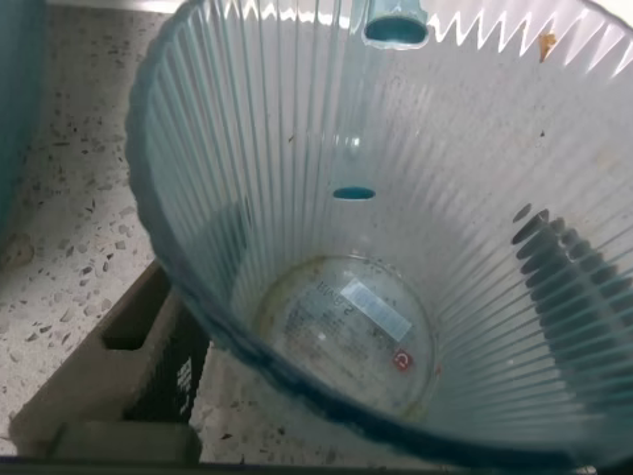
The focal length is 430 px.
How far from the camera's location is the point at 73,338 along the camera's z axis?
5.45 inches

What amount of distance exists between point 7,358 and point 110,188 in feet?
0.22

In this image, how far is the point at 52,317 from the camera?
14.1 cm

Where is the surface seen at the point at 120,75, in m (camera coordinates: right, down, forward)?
(-0.088, -0.073, 0.198)

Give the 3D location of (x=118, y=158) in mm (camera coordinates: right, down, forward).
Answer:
(-79, -31, 175)

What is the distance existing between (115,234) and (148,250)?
0.01 metres

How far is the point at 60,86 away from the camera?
0.19 m

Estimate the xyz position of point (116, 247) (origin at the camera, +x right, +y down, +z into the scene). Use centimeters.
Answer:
(-7.1, 0.4, 15.6)

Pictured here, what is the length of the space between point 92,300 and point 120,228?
0.092 feet

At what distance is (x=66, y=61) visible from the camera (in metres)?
0.20

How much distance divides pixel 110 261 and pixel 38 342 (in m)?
0.03

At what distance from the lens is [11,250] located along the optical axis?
0.496 ft

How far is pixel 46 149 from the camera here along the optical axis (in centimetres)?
17.3

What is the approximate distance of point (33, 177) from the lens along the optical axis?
16.7 cm

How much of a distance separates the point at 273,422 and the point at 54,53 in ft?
0.62

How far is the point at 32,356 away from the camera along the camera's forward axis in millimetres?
135

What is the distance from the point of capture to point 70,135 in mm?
178
